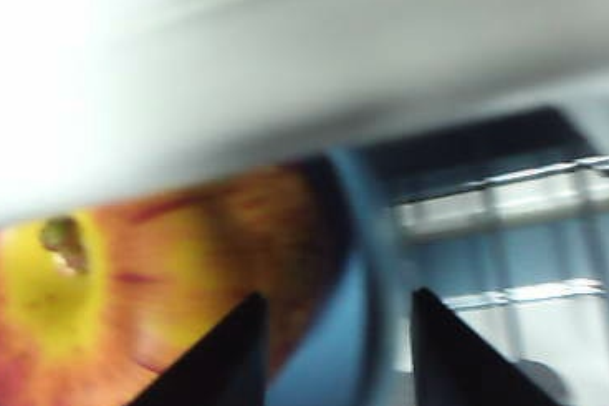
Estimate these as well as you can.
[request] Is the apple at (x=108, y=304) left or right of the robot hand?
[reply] left
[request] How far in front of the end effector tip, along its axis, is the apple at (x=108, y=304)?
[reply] ~6 millimeters
